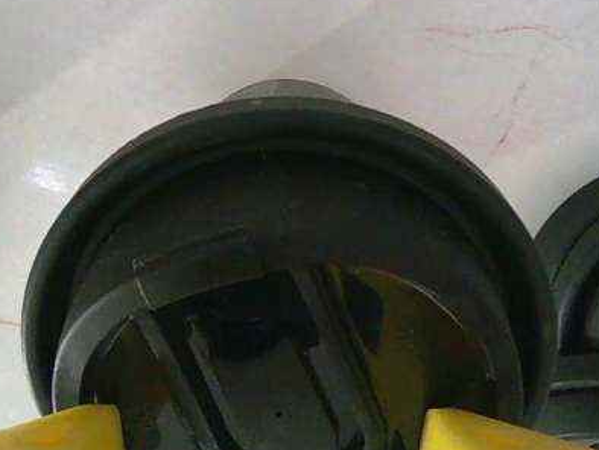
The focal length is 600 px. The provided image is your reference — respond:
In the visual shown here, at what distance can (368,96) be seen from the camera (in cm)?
19.2

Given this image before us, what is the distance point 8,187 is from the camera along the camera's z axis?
0.659 ft

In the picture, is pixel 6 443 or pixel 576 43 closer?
pixel 6 443

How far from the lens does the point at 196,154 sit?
3.43 inches

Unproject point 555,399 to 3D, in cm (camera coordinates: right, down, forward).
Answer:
(7.9, 5.4, 18.8)

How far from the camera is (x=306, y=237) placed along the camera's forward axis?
7.7 centimetres

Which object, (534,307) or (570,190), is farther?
(570,190)

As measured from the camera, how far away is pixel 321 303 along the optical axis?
3.20 inches

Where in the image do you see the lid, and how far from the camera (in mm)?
[282,297], 81 mm

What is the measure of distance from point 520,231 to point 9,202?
0.174 m

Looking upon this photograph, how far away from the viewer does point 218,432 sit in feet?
0.295

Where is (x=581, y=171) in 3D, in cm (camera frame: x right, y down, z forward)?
(9.3, -1.8, 20.3)

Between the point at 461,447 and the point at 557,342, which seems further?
the point at 557,342

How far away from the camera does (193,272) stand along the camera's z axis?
77 millimetres

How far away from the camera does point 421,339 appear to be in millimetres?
85

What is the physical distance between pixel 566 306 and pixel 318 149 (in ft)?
0.437

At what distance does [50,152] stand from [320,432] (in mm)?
148

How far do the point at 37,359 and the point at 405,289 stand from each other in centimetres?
6.1
